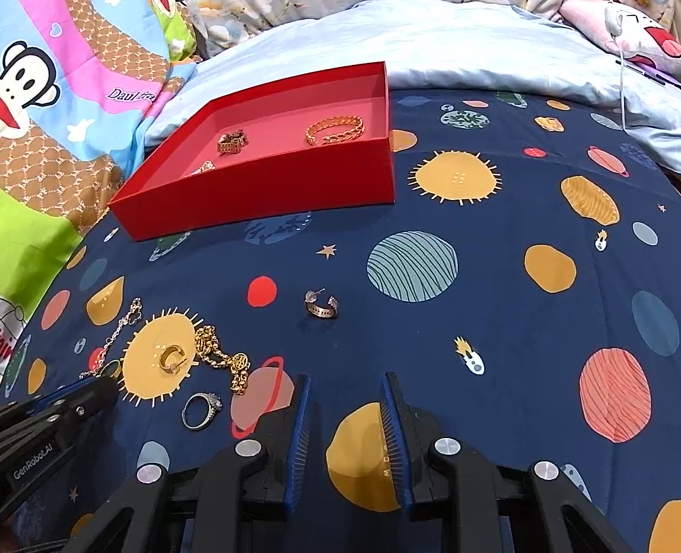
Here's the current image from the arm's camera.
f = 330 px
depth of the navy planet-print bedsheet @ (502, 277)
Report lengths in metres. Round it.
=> ~0.17 m
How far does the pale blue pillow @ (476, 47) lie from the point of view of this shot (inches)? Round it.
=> ~17 in
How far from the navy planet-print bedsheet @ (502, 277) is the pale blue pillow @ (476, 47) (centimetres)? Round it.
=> ~50 cm
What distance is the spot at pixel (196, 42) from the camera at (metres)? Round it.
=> ~0.81 m
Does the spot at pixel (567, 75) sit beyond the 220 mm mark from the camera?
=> Yep
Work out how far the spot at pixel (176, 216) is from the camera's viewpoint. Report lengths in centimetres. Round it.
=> ~24 cm
